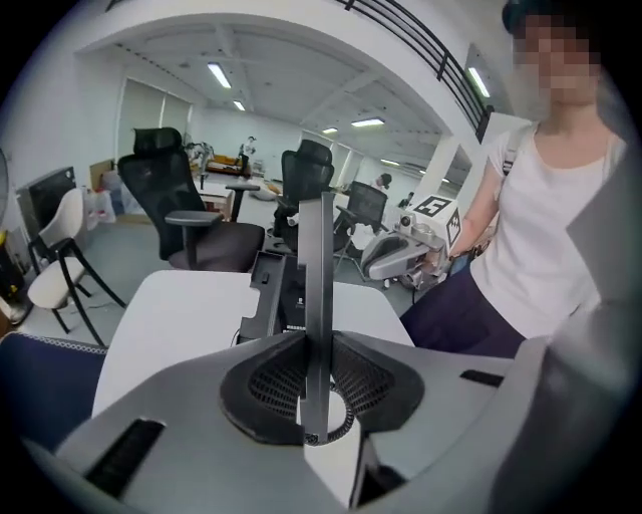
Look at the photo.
In terms of distance to the camera, between the spot at pixel (252, 195) and the spot at pixel (279, 347) the larger belongs to the spot at pixel (252, 195).
In terms of distance to the camera, between the spot at pixel (298, 378) and the spot at pixel (189, 199) the larger belongs to the spot at pixel (189, 199).
In terms of distance to the camera, between the spot at pixel (392, 352) and the spot at pixel (289, 268) the larger belongs to the spot at pixel (289, 268).
The spot at pixel (407, 234) lies at roughly 238 millimetres from the camera.
The real-world distance between the spot at pixel (392, 352) and the spot at pixel (289, 268) is approximately 204 millimetres.
The distance from the spot at pixel (189, 199) to the spot at pixel (298, 378) is 1144 millimetres.
